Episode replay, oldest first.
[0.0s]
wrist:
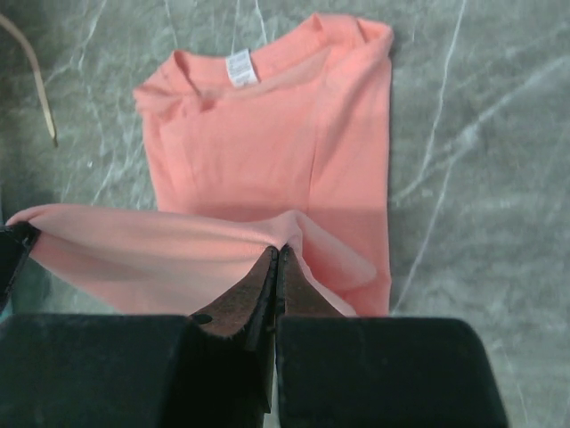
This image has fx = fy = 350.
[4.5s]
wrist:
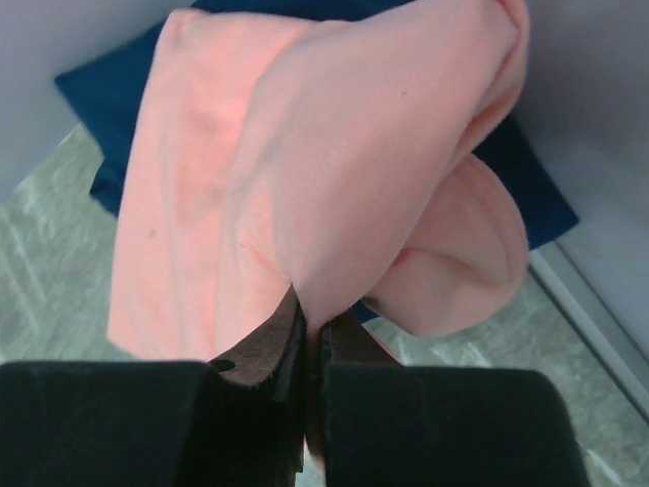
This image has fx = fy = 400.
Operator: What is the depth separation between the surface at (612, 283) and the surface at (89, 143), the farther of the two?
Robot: Around 0.042 m, I think.
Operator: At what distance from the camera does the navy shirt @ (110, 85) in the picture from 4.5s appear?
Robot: Maybe 0.241 m.
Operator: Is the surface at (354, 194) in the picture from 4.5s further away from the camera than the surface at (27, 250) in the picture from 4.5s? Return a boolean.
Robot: False
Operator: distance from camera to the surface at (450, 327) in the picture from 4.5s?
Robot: I'd say 0.162 m.
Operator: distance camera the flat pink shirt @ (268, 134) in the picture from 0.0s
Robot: Looks like 0.329 m.
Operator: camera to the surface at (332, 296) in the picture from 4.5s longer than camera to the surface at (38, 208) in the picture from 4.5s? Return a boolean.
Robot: False
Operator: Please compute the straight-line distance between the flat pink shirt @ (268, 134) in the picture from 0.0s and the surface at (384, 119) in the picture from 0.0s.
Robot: approx 0.106 m
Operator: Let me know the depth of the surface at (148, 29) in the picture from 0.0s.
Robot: About 0.373 m.
